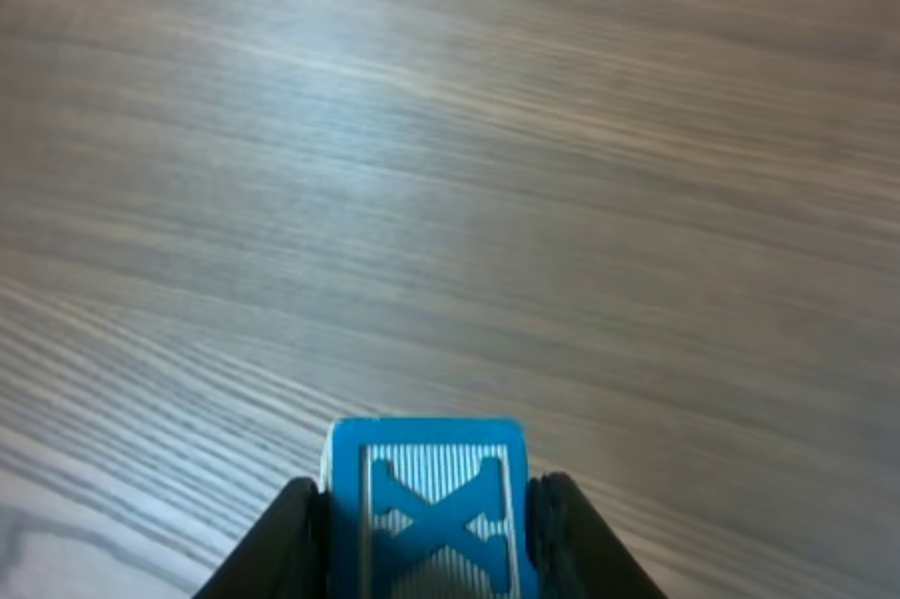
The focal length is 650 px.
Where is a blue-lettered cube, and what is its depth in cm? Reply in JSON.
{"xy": [433, 578], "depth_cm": 8.6}
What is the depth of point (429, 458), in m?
0.093
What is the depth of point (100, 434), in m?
0.296
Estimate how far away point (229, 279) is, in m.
0.276
